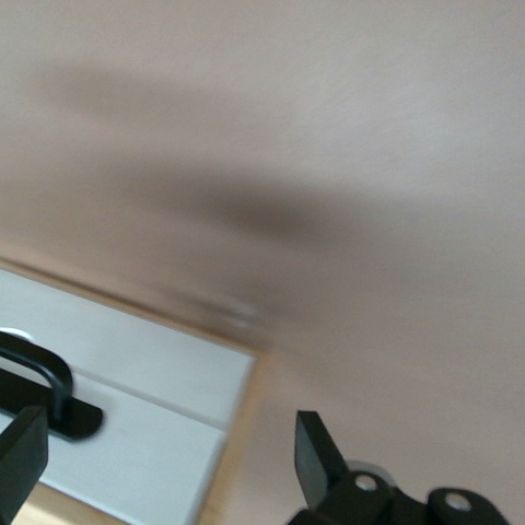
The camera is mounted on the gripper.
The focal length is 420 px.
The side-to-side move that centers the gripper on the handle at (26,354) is 8.2 cm to the left.
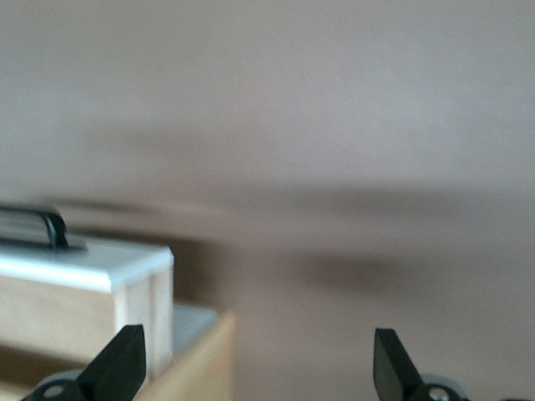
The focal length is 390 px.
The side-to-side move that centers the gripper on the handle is 18.4 cm to the left.
